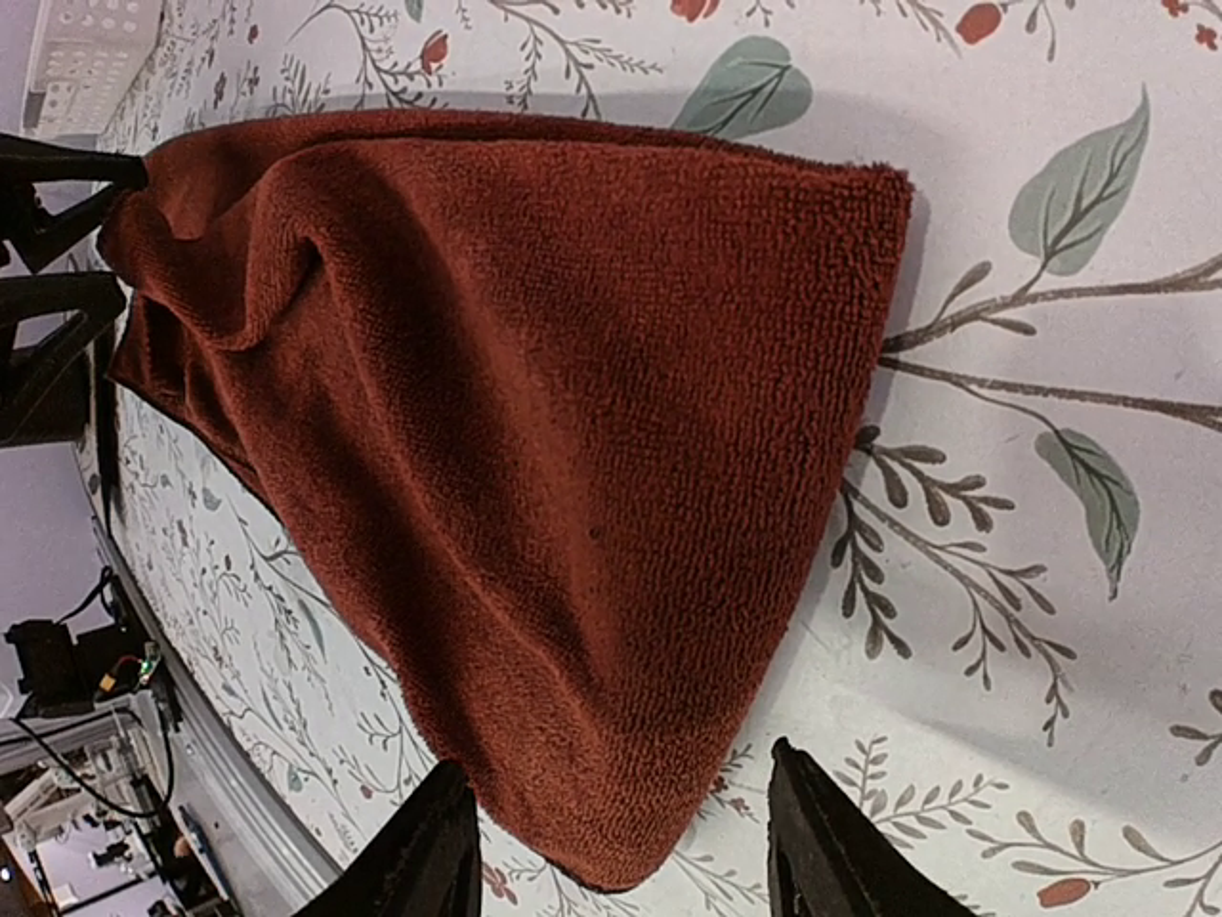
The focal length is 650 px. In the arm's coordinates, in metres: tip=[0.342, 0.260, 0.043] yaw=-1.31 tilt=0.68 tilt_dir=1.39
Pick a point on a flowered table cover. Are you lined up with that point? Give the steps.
Flowered table cover: pixel (999, 663)
Where the gripper would land if lowered straight down: (666, 750)
Error right in the picture ~ 0.050 m
Error up in the picture ~ 0.017 m
Picture right, in the arm's axes = (cos(yaw), sin(yaw)) = (cos(-1.31), sin(-1.31)) = (0.258, -0.966)
Picture up, in the arm's axes = (-sin(yaw), cos(yaw)) = (0.966, 0.258)
Move = error right * picture right + error up * picture up = 0.050 * (0.258, -0.966) + 0.017 * (0.966, 0.258) = (0.029, -0.044) m
Target = tip + move = (0.342, 0.260) + (0.029, -0.044) = (0.371, 0.216) m
Length of the move = sqrt(0.029**2 + (-0.044)**2) = 0.053 m
Lined up (within 0.02 m)? 0.053 >= 0.02, so no
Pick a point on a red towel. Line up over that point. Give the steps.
Red towel: pixel (531, 371)
Where the gripper would land if lowered straight down: (666, 750)
Error right in the picture ~ -0.030 m
Error up in the picture ~ 0.063 m
Picture right, in the arm's axes = (cos(yaw), sin(yaw)) = (cos(-1.31), sin(-1.31)) = (0.258, -0.966)
Picture up, in the arm's axes = (-sin(yaw), cos(yaw)) = (0.966, 0.258)
Move = error right * picture right + error up * picture up = -0.030 * (0.258, -0.966) + 0.063 * (0.966, 0.258) = (0.053, 0.045) m
Target = tip + move = (0.342, 0.260) + (0.053, 0.045) = (0.395, 0.305) m
Length of the move = sqrt(0.053**2 + 0.045**2) = 0.070 m
Lined up to begin with (within 0.02 m)? 0.070 >= 0.02, so no
